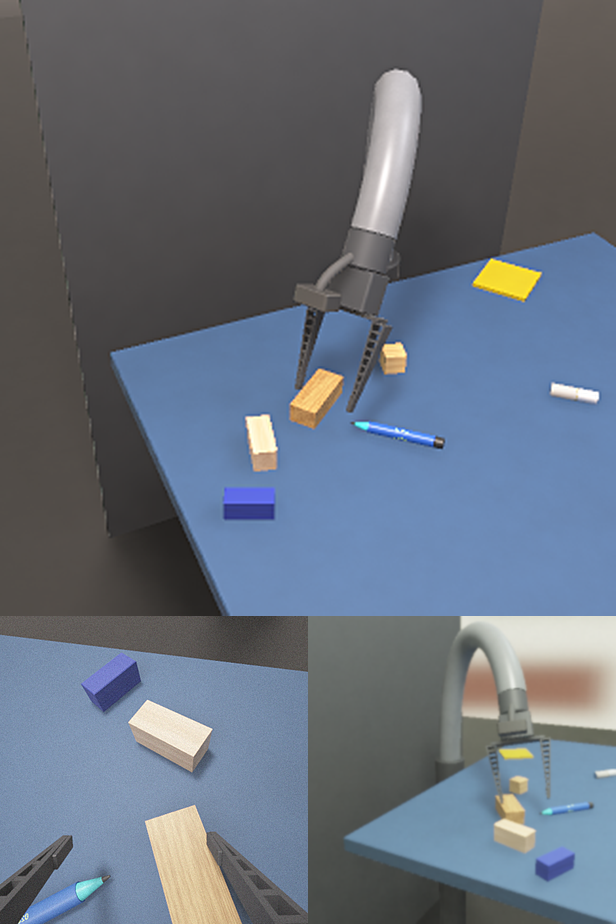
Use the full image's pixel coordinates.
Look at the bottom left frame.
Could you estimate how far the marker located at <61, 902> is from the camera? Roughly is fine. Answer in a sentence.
The distance from the camera to the marker located at <61, 902> is 0.15 m.
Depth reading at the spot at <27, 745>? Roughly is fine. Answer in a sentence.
Along the camera's viewing axis, the spot at <27, 745> is 0.23 m out.
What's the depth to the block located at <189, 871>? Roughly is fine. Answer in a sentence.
The block located at <189, 871> appears at a camera distance of 0.13 m.
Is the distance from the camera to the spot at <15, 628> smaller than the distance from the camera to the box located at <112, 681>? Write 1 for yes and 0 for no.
0
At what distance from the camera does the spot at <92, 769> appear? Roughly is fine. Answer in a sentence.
From the lens, the spot at <92, 769> is about 0.21 m away.
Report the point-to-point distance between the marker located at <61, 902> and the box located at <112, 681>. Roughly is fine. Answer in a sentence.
The distance of the marker located at <61, 902> from the box located at <112, 681> is about 0.21 m.
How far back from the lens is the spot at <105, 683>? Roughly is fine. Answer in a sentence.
From where the picture was taken, the spot at <105, 683> is about 0.21 m away.
